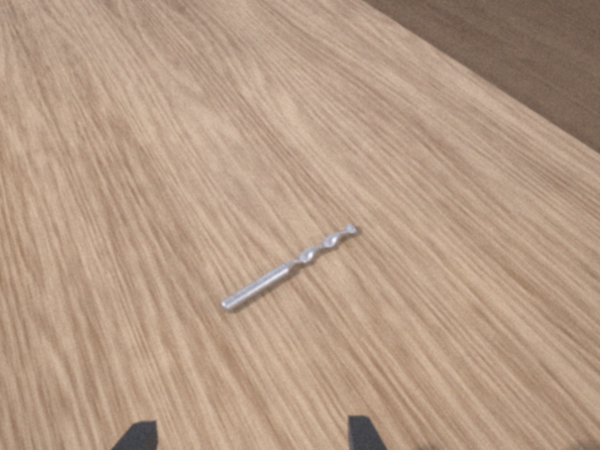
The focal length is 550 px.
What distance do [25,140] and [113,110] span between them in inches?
1.67

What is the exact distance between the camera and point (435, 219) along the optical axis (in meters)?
0.216

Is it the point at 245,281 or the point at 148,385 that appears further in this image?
the point at 245,281

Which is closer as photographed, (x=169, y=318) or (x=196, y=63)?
(x=169, y=318)

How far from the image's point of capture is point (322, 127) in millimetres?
261

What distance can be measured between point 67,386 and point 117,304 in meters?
0.031

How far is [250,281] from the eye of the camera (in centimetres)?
19.3

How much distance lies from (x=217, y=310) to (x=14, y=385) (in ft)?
0.210

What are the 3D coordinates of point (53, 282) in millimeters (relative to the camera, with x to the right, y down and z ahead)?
(-87, 20, 192)

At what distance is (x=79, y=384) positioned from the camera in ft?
0.540

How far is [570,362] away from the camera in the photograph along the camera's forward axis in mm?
170

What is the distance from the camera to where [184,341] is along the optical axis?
0.175 meters

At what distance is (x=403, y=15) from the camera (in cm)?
202.2

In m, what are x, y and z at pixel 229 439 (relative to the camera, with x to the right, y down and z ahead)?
(-0.020, 0.060, 0.153)

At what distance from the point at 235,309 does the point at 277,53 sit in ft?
0.596

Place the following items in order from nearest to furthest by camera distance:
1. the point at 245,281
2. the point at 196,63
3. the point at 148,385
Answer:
1. the point at 148,385
2. the point at 245,281
3. the point at 196,63

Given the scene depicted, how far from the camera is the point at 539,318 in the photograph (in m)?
0.182

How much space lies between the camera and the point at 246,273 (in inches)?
7.71

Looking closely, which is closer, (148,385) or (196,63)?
(148,385)

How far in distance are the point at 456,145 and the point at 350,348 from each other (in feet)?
0.401

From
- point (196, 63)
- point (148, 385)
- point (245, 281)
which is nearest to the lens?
point (148, 385)

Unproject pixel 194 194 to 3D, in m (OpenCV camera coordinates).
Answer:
(-0.043, -0.012, 0.226)

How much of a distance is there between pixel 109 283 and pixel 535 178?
0.178m
